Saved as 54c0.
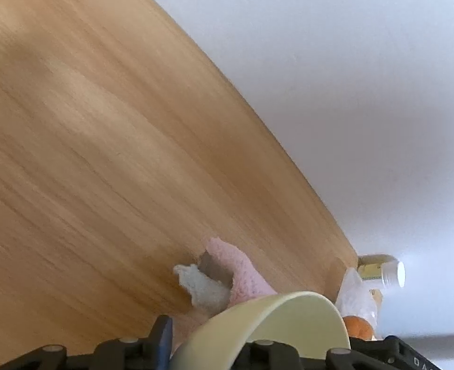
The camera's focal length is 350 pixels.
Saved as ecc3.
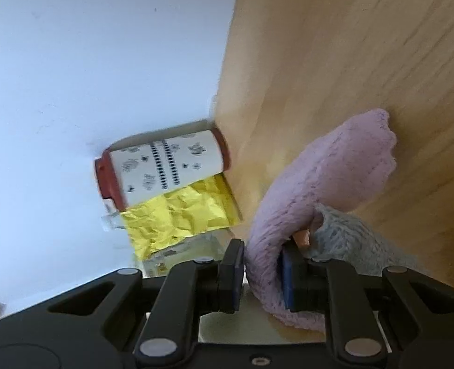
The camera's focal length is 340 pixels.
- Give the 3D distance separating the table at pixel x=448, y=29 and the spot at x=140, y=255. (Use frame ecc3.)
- 20.1 inches
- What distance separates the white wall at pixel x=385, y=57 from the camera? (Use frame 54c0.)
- 13.7 inches
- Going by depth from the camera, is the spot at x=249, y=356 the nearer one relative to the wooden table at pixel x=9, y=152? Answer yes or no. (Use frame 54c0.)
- Yes
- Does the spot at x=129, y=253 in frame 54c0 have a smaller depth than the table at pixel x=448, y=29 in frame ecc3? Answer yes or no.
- No
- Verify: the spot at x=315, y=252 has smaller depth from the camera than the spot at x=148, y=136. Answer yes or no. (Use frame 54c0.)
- No
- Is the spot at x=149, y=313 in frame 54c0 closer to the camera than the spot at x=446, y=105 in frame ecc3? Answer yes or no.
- No
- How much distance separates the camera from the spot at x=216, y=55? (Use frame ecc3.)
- 14.8 inches
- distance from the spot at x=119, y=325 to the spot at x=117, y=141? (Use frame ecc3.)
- 16.2 inches
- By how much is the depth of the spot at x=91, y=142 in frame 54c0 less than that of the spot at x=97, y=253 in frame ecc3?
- 22.2 inches
